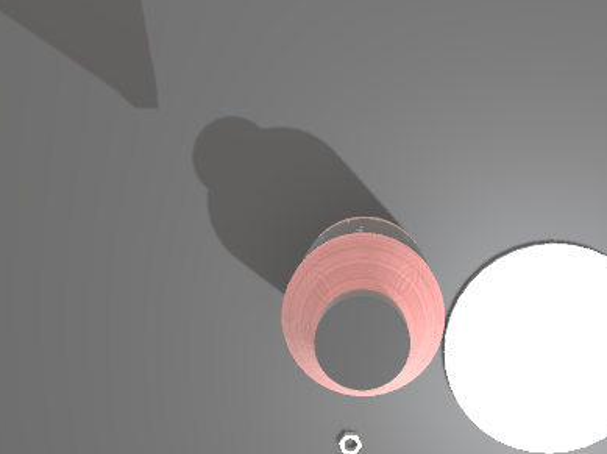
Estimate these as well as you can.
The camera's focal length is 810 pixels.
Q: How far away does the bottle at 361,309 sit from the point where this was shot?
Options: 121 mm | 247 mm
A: 247 mm
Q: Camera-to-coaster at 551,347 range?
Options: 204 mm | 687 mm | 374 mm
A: 374 mm
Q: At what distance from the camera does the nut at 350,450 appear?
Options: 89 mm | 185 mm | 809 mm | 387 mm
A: 387 mm
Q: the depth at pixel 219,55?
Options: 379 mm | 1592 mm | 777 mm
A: 379 mm
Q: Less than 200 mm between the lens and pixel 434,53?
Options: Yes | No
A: No
